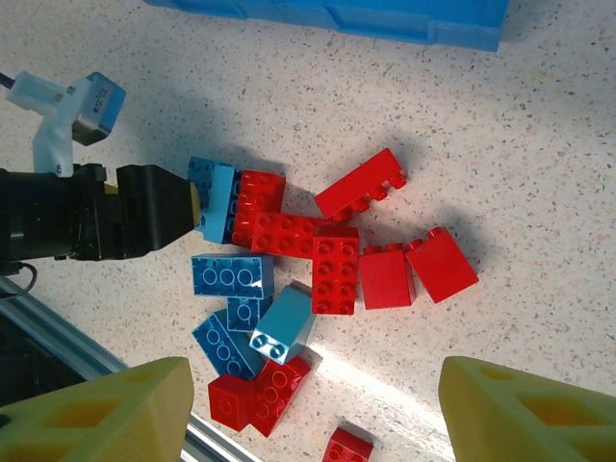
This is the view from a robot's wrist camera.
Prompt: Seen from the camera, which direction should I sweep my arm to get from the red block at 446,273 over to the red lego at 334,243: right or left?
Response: left

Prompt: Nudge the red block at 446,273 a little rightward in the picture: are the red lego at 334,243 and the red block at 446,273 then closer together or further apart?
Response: further apart

